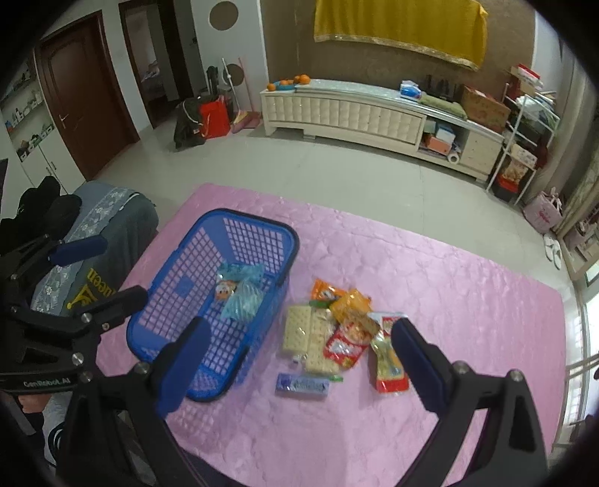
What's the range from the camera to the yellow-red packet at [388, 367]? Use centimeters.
About 29.4 cm.
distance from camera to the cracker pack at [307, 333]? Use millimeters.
About 330 mm.
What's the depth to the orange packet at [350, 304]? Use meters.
About 0.337 m.
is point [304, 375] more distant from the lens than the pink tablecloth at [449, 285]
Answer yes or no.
No.
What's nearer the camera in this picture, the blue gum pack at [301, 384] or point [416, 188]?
The blue gum pack at [301, 384].
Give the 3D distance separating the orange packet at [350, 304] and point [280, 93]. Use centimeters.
About 145.3 cm.
